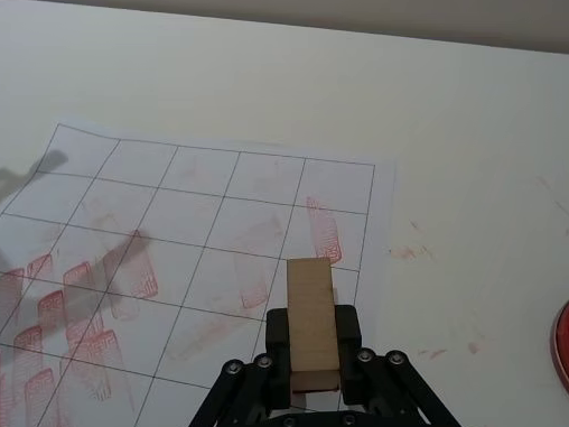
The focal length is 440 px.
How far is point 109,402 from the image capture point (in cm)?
18.5

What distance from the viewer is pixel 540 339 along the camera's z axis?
18.4cm

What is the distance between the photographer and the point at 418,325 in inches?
7.56

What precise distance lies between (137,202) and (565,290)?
0.218m

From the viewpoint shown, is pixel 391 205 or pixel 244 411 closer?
pixel 244 411

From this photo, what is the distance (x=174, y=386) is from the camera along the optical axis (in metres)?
0.187

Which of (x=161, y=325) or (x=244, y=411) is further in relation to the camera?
(x=161, y=325)

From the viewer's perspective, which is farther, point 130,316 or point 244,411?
point 130,316

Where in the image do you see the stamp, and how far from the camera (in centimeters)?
(311, 323), 16.2 centimeters

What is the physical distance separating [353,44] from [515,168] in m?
0.141

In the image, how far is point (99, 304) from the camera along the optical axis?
0.211 meters

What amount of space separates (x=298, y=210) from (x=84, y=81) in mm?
183

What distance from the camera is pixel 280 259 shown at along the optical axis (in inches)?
8.50

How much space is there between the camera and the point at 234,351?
0.193 m

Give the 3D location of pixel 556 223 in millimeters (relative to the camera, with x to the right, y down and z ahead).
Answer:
(136, 5, 214)

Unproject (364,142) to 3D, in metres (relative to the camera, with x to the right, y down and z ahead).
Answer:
(0.046, -0.041, 0.251)

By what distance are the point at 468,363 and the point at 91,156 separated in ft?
0.756

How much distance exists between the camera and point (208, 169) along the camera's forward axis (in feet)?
0.820
